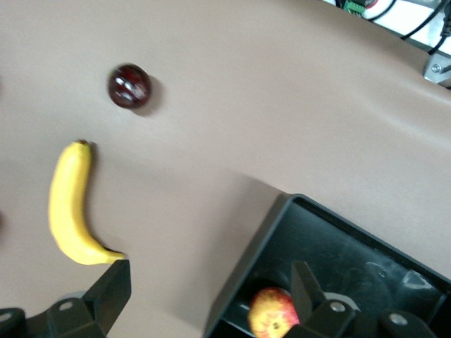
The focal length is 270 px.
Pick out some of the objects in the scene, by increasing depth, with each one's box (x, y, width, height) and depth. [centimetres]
- red yellow apple: [248, 287, 51, 51]; 35.5 cm
- yellow banana: [49, 140, 76, 125]; 39.0 cm
- black plastic bin: [204, 194, 247, 144]; 41.4 cm

